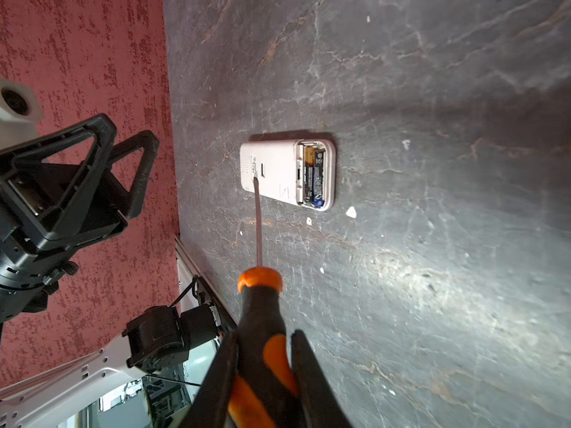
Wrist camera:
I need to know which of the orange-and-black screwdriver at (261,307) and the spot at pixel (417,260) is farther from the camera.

The spot at pixel (417,260)

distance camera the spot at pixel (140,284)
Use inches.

25.6 inches

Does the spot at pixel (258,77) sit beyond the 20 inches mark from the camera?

No

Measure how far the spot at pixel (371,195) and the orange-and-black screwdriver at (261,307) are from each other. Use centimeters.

12.0 centimeters

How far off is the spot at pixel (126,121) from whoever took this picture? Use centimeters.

52.6 centimeters

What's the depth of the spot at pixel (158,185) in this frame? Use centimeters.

61.1 centimeters

